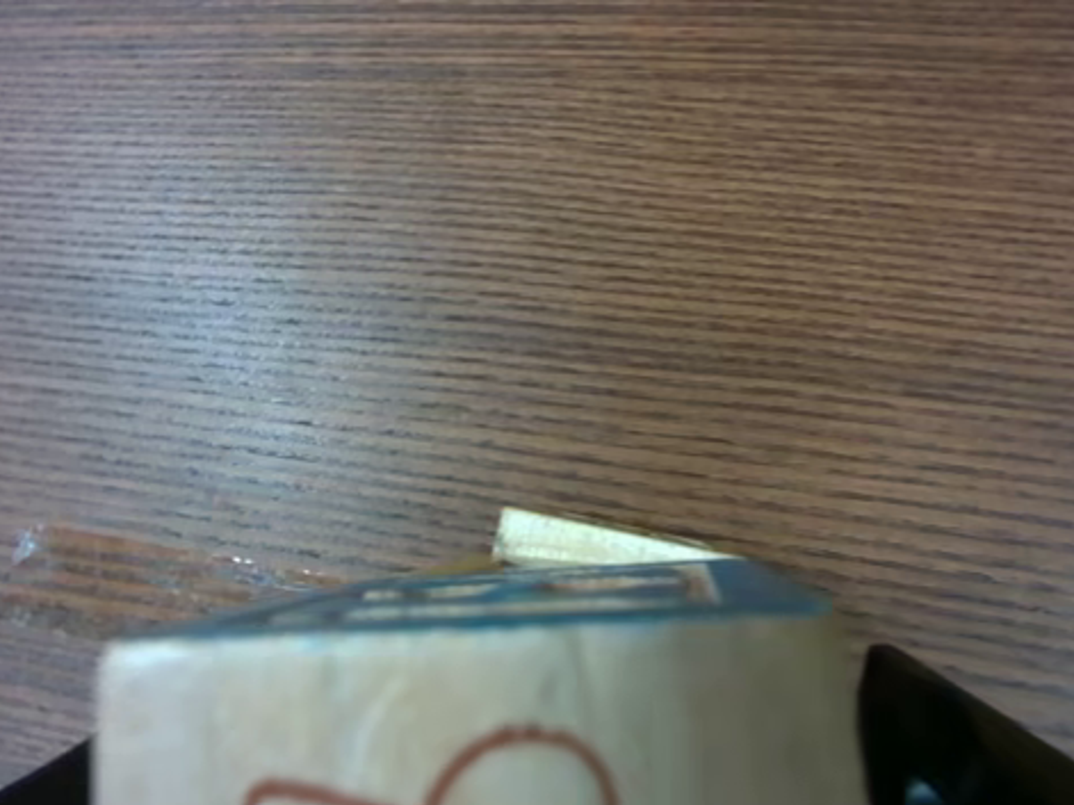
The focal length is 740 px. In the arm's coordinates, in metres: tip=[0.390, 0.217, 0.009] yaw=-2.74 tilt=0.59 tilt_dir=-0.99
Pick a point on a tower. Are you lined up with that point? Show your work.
Tower: pixel (464, 708)
Where the gripper would land: (568, 679)
Offset right in the picture ≈ -0.004 m
Offset up in the picture ≈ 0.006 m (as if seen from straight overhead; perspective puts the point's pixel below the landing spot)
Picture right, in the arm's axes = (cos(yaw), sin(yaw)) = (cos(-2.74), sin(-2.74)) = (-0.920, -0.391)
Picture up, in the arm's axes = (-sin(yaw), cos(yaw)) = (0.391, -0.920)
Move = offset right × picture right + offset up × picture up = -0.004 × (-0.920, -0.391) + 0.006 × (0.391, -0.920) = (0.006, -0.004) m
Goal = tip + move = (0.390, 0.217) + (0.006, -0.004) = (0.396, 0.213) m
Length of the move = √(0.006² + (-0.004)²) = 0.007 m
Lined up (within 0.02 m)? 0.007 < 0.02, so yes
